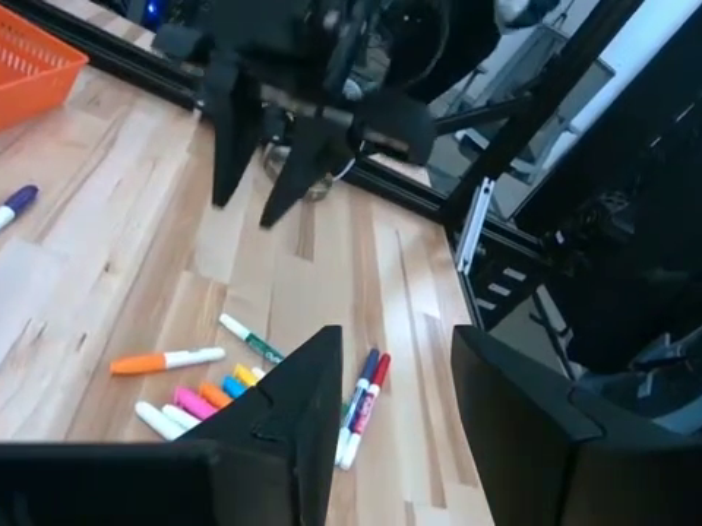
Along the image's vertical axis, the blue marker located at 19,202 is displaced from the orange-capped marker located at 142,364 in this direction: up.
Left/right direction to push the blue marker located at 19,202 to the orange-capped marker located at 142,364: right.
